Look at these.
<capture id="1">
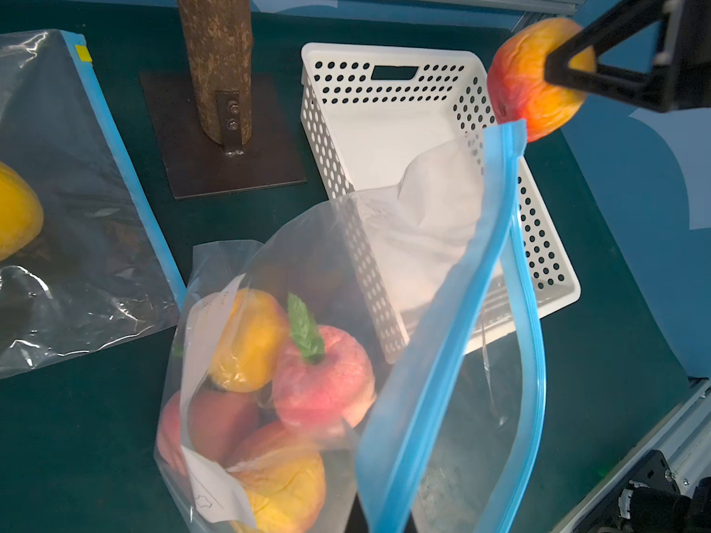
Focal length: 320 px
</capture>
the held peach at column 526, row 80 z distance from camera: 22 cm
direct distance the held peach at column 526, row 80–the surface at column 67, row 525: 45 cm
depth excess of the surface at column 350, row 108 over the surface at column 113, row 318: 14 cm
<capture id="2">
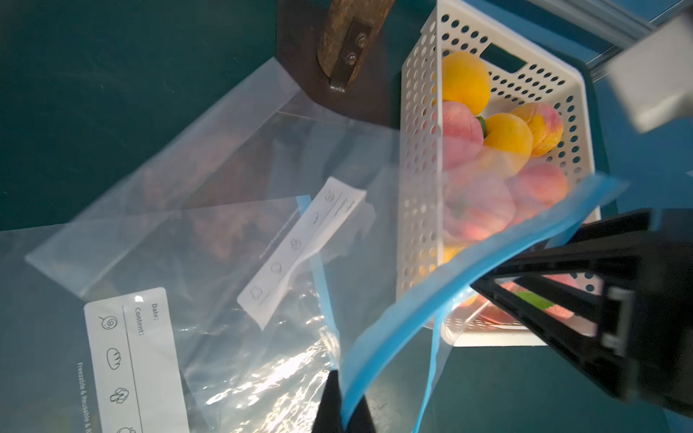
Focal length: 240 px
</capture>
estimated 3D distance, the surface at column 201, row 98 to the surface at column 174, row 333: 20 cm
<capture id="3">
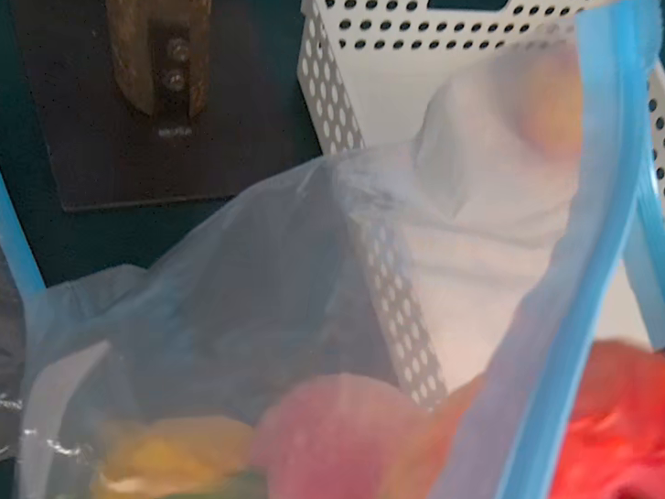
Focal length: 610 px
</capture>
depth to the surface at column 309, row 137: 43 cm
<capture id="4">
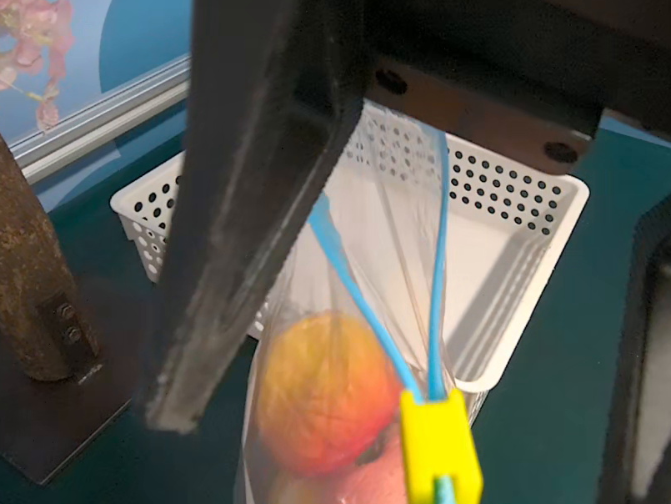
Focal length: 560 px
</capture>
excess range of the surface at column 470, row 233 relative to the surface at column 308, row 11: 46 cm
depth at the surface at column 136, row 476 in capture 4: 40 cm
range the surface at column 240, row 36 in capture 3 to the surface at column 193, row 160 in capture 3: 9 cm
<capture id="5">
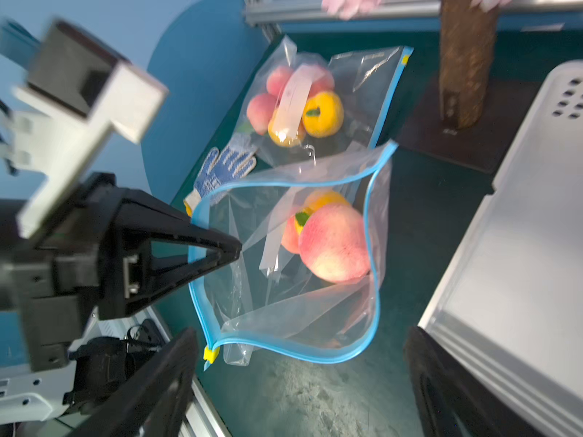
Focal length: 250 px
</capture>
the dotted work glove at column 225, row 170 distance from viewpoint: 57 cm
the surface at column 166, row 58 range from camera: 56 cm
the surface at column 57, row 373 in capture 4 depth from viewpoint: 43 cm
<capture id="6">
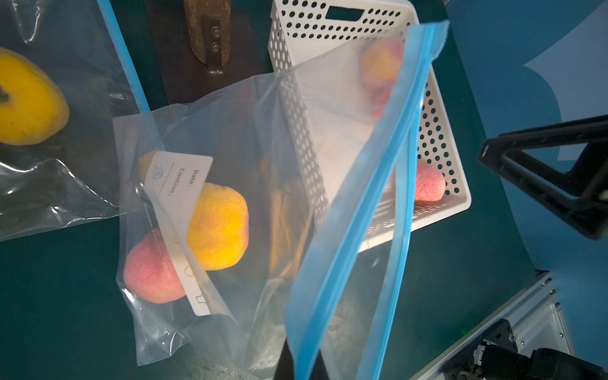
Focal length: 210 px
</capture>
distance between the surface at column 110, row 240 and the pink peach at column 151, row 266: 6 cm
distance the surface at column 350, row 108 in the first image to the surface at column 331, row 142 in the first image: 12 cm
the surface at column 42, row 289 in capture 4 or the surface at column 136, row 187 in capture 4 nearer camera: the surface at column 42, row 289 in capture 4
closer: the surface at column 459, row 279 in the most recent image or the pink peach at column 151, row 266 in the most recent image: the pink peach at column 151, row 266 in the most recent image
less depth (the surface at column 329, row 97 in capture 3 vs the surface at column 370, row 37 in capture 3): the surface at column 329, row 97 in capture 3
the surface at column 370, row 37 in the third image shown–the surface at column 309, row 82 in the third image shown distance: 7 cm
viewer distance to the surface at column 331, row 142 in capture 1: 33 cm
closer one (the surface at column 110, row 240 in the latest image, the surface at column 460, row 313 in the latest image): the surface at column 110, row 240 in the latest image
